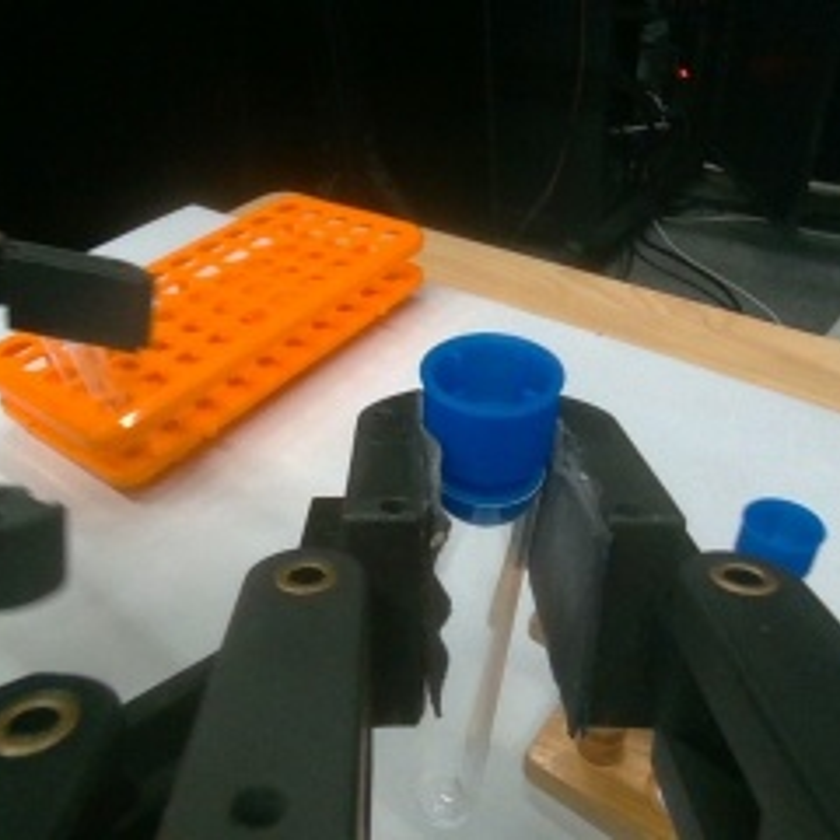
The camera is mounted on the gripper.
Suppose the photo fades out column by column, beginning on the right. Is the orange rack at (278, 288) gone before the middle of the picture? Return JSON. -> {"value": "no"}
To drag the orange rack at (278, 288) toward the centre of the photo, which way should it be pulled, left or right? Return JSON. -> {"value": "right"}
